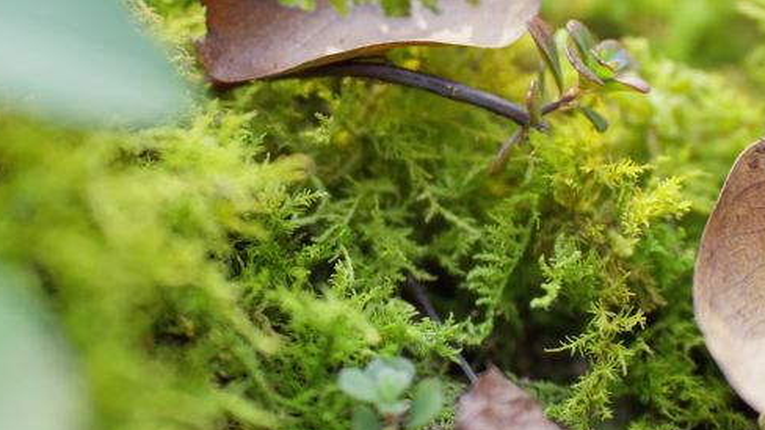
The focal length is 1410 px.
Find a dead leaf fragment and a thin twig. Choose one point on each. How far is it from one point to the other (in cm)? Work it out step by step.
Dead leaf fragment: pixel (361, 25), depth ≈ 20.9 cm
Thin twig: pixel (422, 85), depth ≈ 20.2 cm
Gap across the image ≈ 1.3 cm
Depth gap = 20.9 - 20.2 = 0.7 cm
Total distance = sqrt(gap across the image^2 + depth gap^2) = sqrt(1.3^2 + 0.7^2) = 1.5 cm
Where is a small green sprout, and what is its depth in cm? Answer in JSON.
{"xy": [389, 402], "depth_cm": 16.8}
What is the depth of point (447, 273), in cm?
20.6
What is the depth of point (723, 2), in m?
0.27
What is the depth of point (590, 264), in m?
0.19
